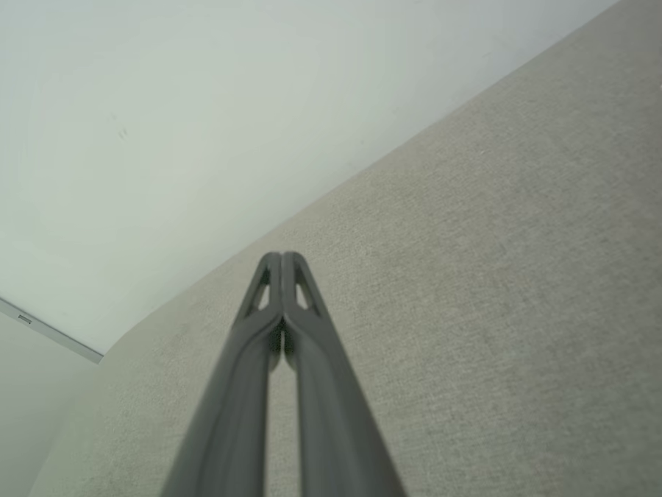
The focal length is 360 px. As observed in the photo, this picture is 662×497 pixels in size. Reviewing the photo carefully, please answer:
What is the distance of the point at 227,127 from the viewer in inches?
23.00

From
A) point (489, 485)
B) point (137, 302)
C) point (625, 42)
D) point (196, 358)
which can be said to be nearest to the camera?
point (489, 485)

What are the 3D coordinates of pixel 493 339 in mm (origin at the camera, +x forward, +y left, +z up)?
(210, -88, -50)

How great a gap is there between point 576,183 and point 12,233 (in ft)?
3.294

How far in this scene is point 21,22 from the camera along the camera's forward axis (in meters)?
0.470

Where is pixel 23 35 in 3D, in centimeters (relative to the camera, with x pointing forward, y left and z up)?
(48.1, 47.8, 33.5)

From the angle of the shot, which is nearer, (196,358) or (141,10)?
(196,358)

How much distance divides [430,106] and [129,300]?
801mm

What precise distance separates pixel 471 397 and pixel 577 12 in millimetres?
550

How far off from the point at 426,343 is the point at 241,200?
1.699ft

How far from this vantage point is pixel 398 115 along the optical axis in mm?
582

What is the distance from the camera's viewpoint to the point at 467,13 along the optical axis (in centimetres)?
49.8

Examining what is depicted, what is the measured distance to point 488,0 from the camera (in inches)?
19.26

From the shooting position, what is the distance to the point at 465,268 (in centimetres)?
25.0

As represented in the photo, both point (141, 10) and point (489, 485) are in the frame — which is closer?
point (489, 485)

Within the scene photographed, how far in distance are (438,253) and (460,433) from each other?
0.121 m

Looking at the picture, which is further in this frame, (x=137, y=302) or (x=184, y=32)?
(x=137, y=302)

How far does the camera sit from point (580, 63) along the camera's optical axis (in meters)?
0.317

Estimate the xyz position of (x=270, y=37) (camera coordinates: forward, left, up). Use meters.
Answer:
(0.506, 0.087, 0.306)

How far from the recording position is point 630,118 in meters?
0.248

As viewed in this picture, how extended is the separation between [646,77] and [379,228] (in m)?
0.210

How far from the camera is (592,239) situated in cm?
21.2

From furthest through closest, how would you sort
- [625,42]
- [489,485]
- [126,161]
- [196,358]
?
[126,161] > [196,358] > [625,42] > [489,485]
